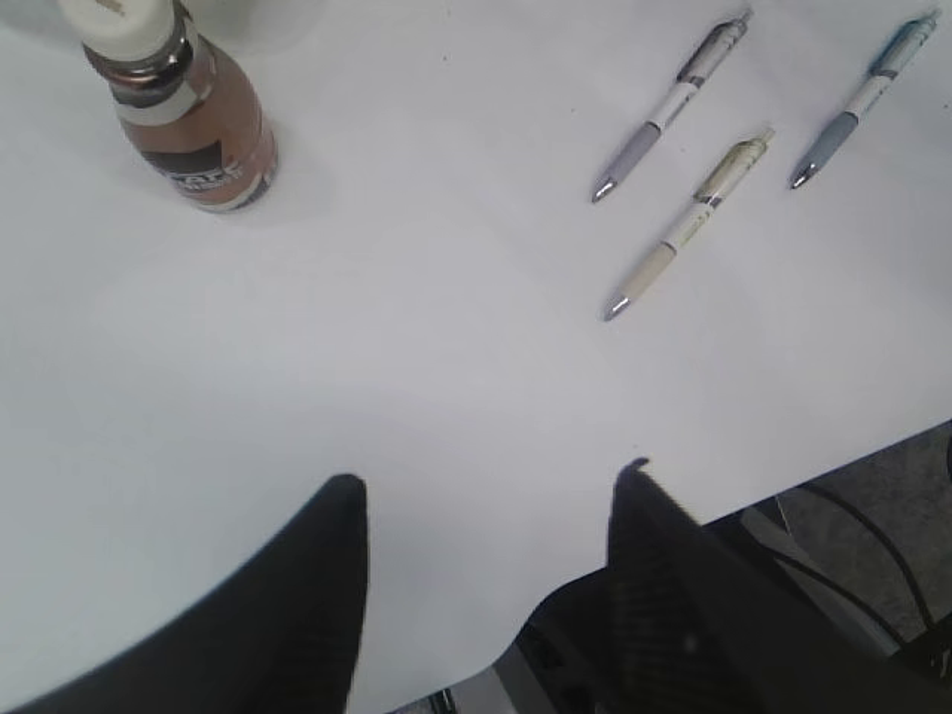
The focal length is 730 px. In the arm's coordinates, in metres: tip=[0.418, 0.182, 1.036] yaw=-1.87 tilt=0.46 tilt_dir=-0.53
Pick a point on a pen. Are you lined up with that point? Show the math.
Pen: at (745, 155)
Spot straight below the gripper: (425, 433)
Gap right in the image ~ 0.179 m
Gap up in the image ~ 0.158 m
Image right, in the arm's axes = (cos(yaw), sin(yaw)) = (cos(-1.87), sin(-1.87)) = (-0.295, -0.956)
Image up, in the arm's axes = (-sin(yaw), cos(yaw)) = (0.956, -0.295)
Move = gap right * image right + gap up * image up = 0.179 * (-0.295, -0.956) + 0.158 * (0.956, -0.295) = (0.098, -0.218) m
New position = tip + move = (0.418, 0.182) + (0.098, -0.218) = (0.516, -0.036) m
Length of the move = sqrt(0.098**2 + (-0.218)**2) = 0.239 m
Lined up (within 0.02 m)? 0.239 >= 0.02, so no
